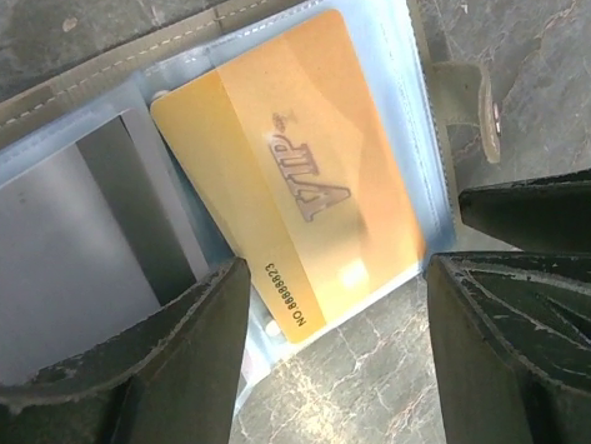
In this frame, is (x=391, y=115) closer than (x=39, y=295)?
No

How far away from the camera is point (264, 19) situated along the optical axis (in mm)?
135

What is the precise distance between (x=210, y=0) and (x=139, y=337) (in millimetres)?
83

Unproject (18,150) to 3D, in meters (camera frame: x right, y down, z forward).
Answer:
(-0.057, -0.015, 0.117)

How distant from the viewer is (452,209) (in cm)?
19.7

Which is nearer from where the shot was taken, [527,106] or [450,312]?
[450,312]

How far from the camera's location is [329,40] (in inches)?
5.44

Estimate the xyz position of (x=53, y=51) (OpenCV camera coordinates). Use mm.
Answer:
(-52, -37, 120)

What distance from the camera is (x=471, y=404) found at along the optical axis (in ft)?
0.320

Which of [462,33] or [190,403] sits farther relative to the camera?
[462,33]

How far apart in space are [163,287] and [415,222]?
0.264 feet

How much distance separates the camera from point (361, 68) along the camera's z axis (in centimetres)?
14.5

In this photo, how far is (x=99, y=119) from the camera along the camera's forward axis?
121 millimetres

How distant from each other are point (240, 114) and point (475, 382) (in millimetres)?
82

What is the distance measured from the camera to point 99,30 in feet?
0.403

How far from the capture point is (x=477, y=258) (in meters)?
0.162

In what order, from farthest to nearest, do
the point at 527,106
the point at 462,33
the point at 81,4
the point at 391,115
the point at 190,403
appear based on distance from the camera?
1. the point at 527,106
2. the point at 462,33
3. the point at 391,115
4. the point at 81,4
5. the point at 190,403

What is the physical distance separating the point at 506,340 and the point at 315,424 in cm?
12.2

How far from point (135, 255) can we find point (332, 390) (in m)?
0.096

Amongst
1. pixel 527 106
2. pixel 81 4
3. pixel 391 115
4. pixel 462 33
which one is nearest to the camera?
pixel 81 4

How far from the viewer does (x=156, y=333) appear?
0.313 ft

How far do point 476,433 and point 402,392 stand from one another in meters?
0.123

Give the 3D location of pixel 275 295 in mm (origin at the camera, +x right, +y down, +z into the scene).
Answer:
(-5, 21, 156)
